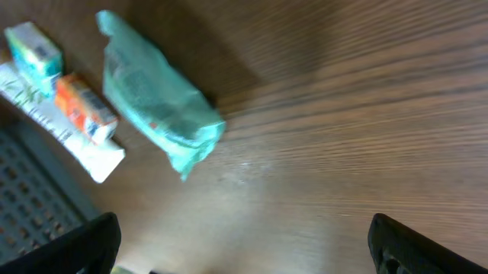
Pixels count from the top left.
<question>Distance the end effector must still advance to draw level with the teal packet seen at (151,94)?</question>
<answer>10.0 centimeters</answer>
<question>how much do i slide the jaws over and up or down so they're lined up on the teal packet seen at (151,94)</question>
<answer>left by 6.5 centimeters, up by 2.5 centimeters</answer>
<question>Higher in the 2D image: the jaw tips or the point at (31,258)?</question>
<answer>the jaw tips</answer>
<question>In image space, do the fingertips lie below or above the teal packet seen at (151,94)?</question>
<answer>below</answer>
